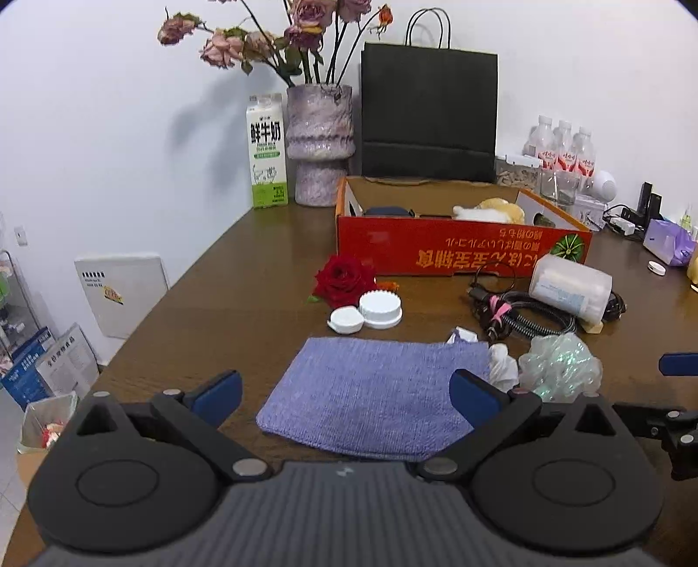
(1) Which is farther from the spot the photo was taken from, the point at (425, 362) or the point at (139, 116)?
[A] the point at (139, 116) [B] the point at (425, 362)
Solution: A
(2) If you stretched a string from the point at (530, 432) straight to the point at (289, 49), how long would it be?
[A] 63.6 cm [B] 34.4 cm
Solution: A
(3) What's the distance to the point at (504, 141) from the camera position?
[A] 93.9 cm [B] 61.4 cm [C] 40.2 cm [D] 26.3 cm
Solution: B
(4) What depth does the camera see the point at (292, 359) at?
[A] 25.1 cm [B] 52.5 cm
Solution: A
(5) depth check: the point at (530, 432) vs the point at (289, 49), which is farther
[A] the point at (530, 432) [B] the point at (289, 49)
Solution: B
(6) How far does the point at (432, 26) lie from the point of view of this shot?
[A] 49.8 cm [B] 25.7 cm
Solution: A
